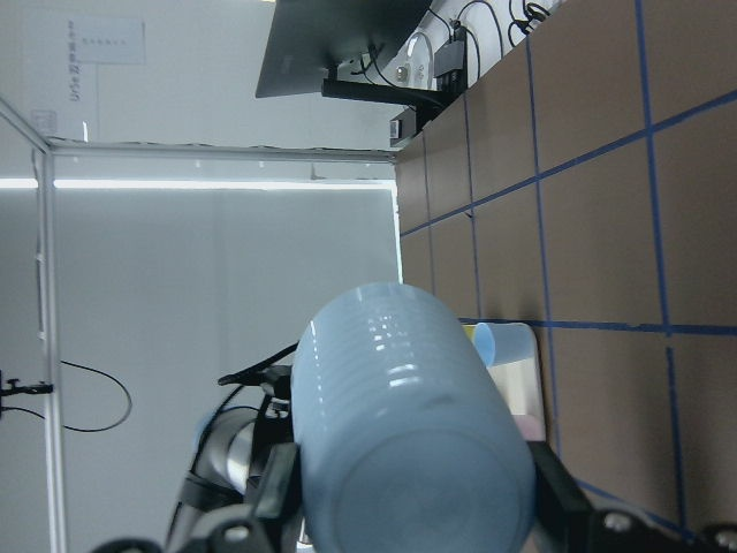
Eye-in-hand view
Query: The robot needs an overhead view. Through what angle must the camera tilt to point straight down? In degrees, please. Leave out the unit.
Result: 75
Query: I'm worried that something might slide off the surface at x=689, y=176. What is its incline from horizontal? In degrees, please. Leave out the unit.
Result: 0
